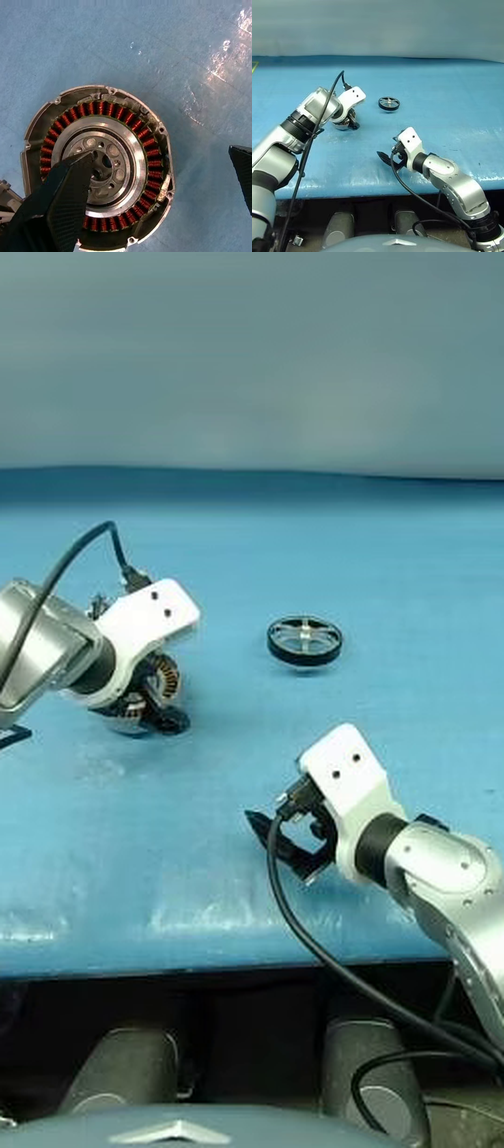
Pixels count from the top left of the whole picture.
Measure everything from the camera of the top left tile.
**Question:** Which has the larger depth value, the spot at pixel (158, 214) or the spot at pixel (177, 49)?
A: the spot at pixel (158, 214)
B: the spot at pixel (177, 49)
**Answer:** B: the spot at pixel (177, 49)

**Question:** From the camera, how far is the motor housing at pixel (96, 166)?
A: 12.6 cm
B: 8.8 cm
**Answer:** A: 12.6 cm

**Question:** Give me the direct distance from the spot at pixel (177, 49) to the motor housing at pixel (96, 166).
A: 2.1 cm
B: 4.4 cm
C: 19.2 cm
D: 9.2 cm
**Answer:** D: 9.2 cm

**Question:** Is the spot at pixel (146, 207) or the spot at pixel (64, 84) the nearer one?
A: the spot at pixel (146, 207)
B: the spot at pixel (64, 84)
**Answer:** A: the spot at pixel (146, 207)

**Question:** camera to the spot at pixel (145, 130) distance pls
A: 22.6 cm
B: 11.9 cm
C: 82.1 cm
D: 43.1 cm
**Answer:** B: 11.9 cm

**Question:** What's the z-distance of the spot at pixel (74, 67) from the camera?
A: 5.3 cm
B: 7.5 cm
C: 10.6 cm
D: 14.9 cm
**Answer:** D: 14.9 cm

**Question:** Does the spot at pixel (173, 220) sit beyond the 9 cm mark from the camera?
A: Yes
B: No
**Answer:** A: Yes

